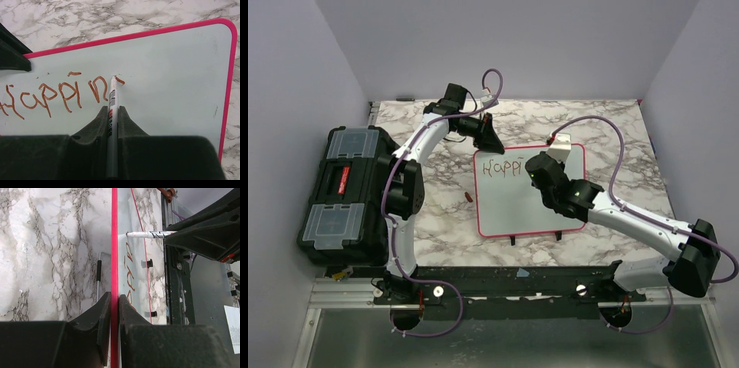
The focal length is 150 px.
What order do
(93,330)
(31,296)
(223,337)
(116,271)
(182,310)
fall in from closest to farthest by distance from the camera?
(93,330), (116,271), (31,296), (182,310), (223,337)

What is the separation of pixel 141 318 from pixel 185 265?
1.905 ft

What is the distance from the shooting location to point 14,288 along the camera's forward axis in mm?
257

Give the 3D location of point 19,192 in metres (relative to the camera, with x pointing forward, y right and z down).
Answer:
(0.310, -0.208, -0.178)

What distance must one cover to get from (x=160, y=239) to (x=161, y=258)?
0.261 feet

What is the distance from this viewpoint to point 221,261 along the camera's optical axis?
21.2 cm

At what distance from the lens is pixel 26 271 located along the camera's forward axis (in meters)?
0.275

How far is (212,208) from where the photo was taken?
188mm

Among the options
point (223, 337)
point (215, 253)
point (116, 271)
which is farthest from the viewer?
point (223, 337)

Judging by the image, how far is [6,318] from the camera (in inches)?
9.42

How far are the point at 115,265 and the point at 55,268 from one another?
20.4 centimetres

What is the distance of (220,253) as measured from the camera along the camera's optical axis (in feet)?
0.677

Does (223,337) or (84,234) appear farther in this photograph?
(223,337)

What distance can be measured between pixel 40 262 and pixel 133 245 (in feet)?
0.609

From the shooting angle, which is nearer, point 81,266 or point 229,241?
point 229,241

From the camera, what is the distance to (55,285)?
296mm

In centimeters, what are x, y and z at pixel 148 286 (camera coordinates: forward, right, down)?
(42.8, 8.1, 2.4)

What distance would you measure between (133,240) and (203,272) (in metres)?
0.553

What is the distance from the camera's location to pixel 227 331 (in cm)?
65.1

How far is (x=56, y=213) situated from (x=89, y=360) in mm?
361

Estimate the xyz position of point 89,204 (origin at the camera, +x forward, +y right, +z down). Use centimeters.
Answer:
(40.8, -8.3, -20.2)

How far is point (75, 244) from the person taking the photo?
13.72 inches

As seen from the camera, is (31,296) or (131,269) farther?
(31,296)
